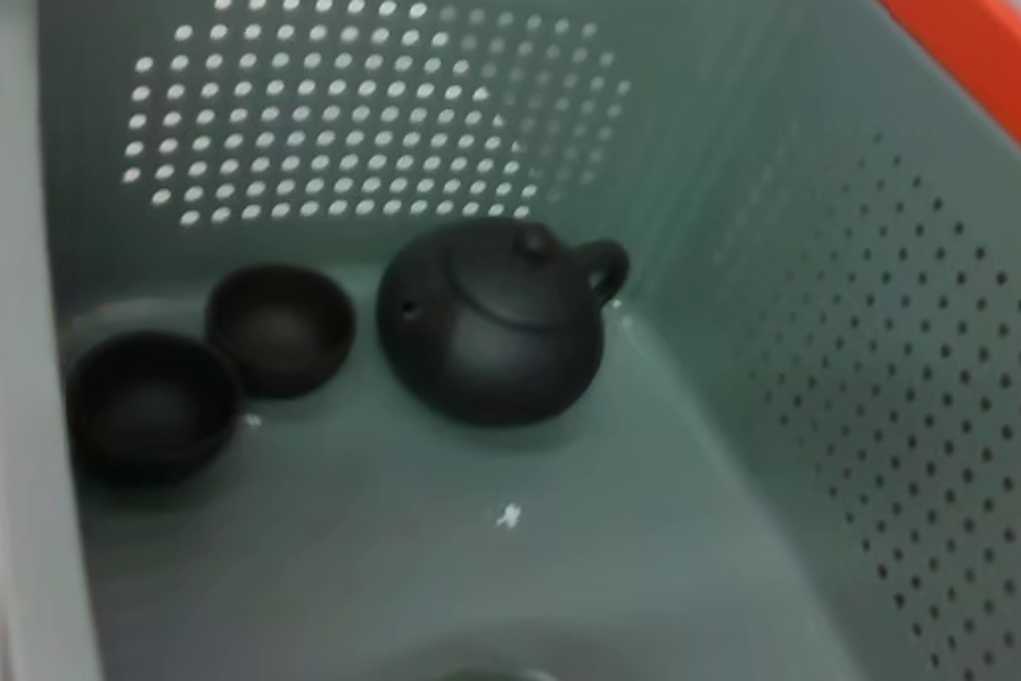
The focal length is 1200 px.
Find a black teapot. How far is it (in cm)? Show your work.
Location: (489, 322)
Endpoints: (380, 291), (601, 348)
Size in pixels = √((601 - 380)² + (348 - 291)²) = 228 px
Physical size ≈ 7.8 cm
Depth = focal length × physical size / size in pixels = 1200 × 7.8 / 228 = 41.1 cm
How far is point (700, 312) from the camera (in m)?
0.46
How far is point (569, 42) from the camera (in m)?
0.41
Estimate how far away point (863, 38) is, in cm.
38.3
